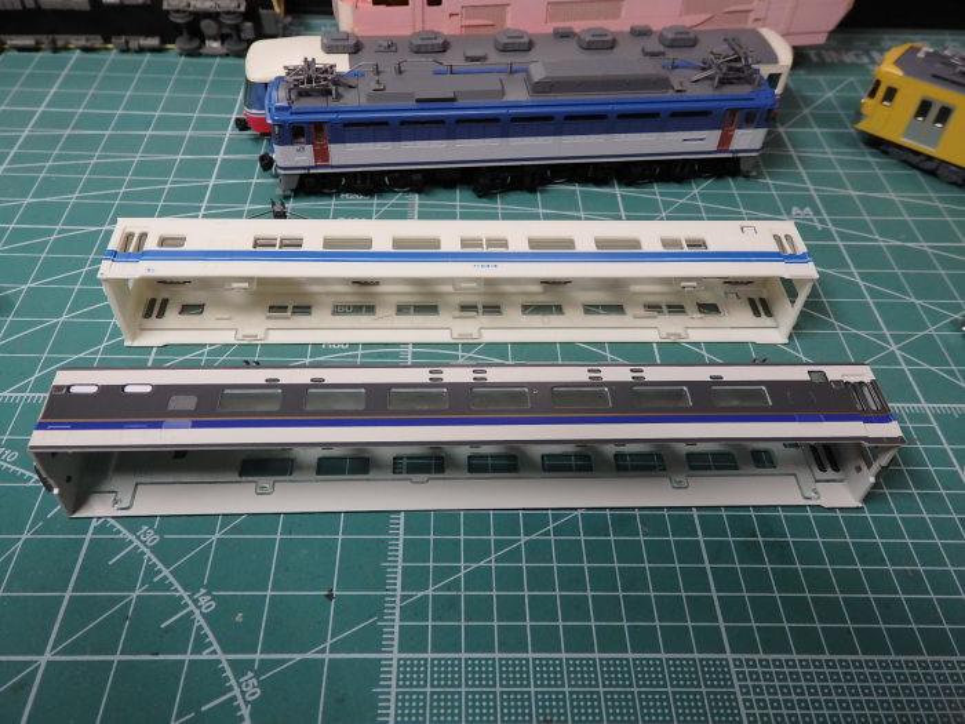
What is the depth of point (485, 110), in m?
0.18
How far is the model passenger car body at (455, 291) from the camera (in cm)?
15.2
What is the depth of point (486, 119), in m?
0.18
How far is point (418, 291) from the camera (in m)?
0.14
